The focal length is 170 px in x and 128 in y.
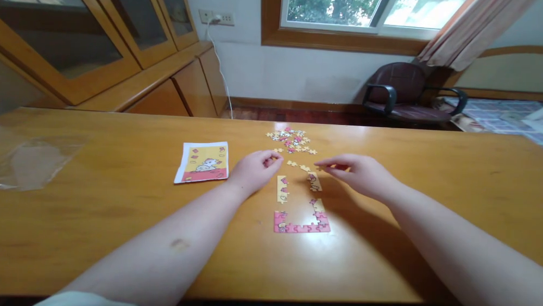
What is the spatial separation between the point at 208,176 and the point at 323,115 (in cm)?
173.4

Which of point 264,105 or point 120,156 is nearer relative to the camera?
point 120,156

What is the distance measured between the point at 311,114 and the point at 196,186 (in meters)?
1.76

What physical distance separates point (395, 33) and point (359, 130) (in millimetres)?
1504

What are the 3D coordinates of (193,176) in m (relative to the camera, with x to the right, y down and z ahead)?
(-0.167, 0.065, 0.374)

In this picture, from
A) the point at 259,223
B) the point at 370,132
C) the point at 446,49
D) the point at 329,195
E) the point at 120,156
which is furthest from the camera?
the point at 446,49

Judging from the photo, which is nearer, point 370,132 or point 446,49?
point 370,132

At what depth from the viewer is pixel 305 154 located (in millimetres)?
446

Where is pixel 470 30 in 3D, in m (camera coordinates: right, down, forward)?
(1.349, -1.107, 1.056)

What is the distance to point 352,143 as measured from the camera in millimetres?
487

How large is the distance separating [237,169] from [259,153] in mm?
57

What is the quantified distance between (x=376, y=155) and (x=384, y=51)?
1.66m

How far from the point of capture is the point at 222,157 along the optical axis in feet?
1.40

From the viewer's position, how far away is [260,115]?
70.95 inches

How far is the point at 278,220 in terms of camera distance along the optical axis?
321 mm

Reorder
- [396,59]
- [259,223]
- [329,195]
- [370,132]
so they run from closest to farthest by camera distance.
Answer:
[259,223]
[329,195]
[370,132]
[396,59]

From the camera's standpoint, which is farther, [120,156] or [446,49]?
[446,49]

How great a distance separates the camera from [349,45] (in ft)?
4.36

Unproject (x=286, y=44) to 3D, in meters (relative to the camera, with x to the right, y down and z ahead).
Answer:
(0.124, -1.197, 1.344)

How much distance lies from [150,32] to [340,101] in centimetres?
186.8

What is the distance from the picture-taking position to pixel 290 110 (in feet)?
5.98

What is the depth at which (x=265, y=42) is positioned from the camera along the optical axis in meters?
1.34

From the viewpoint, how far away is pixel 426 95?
149.3cm
